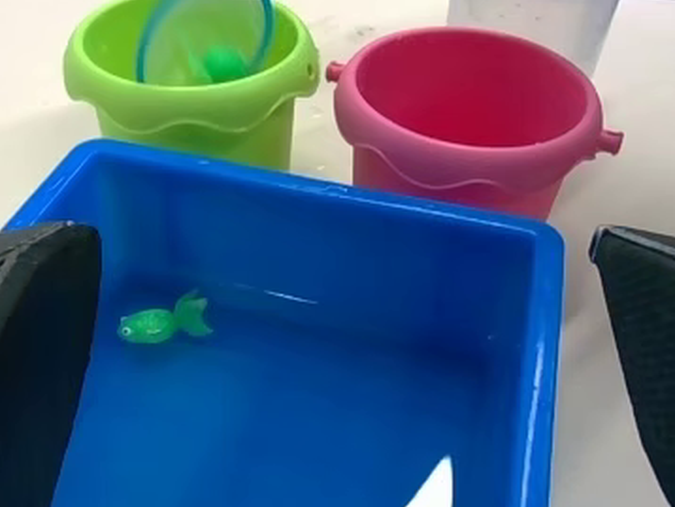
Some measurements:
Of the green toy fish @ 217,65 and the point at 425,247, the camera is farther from the green toy fish @ 217,65.
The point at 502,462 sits 20.4 cm from the camera.
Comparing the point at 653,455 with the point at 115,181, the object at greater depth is the point at 115,181.
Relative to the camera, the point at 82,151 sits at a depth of 28.3 cm.
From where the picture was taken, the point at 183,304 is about 30.5 cm away.
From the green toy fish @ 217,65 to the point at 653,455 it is 31.3 cm.
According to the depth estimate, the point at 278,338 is 29.3 cm from the camera.
